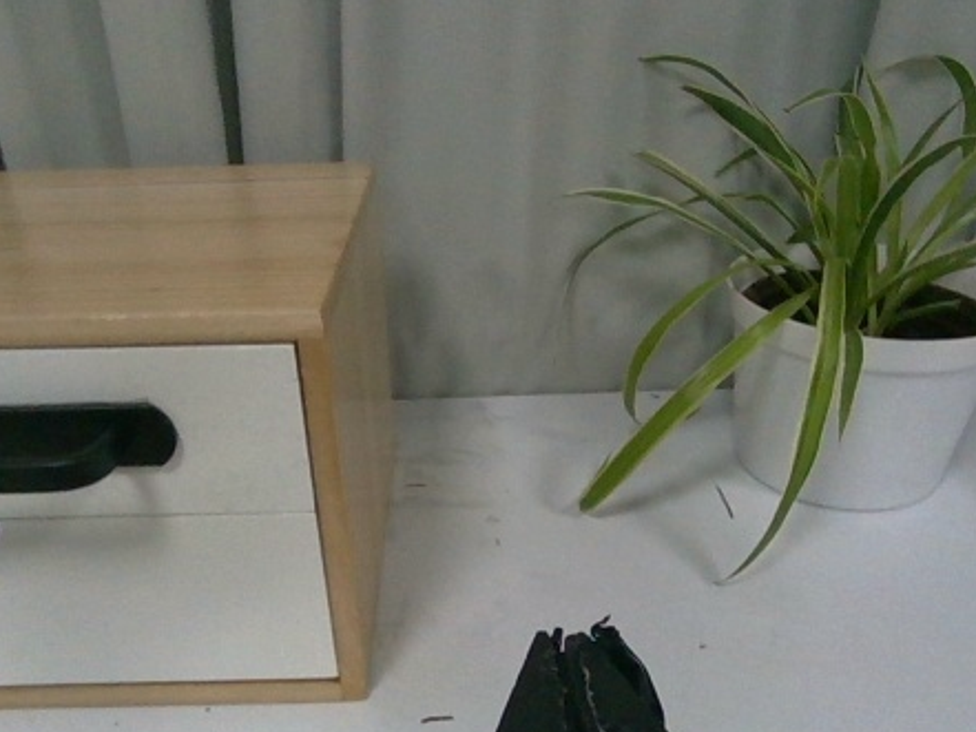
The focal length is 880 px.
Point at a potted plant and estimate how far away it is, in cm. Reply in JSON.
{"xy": [857, 277], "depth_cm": 53.6}
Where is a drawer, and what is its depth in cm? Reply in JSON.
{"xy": [105, 598], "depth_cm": 39.9}
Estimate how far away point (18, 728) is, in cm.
42.7
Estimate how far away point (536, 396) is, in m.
0.71
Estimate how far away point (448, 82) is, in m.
0.58
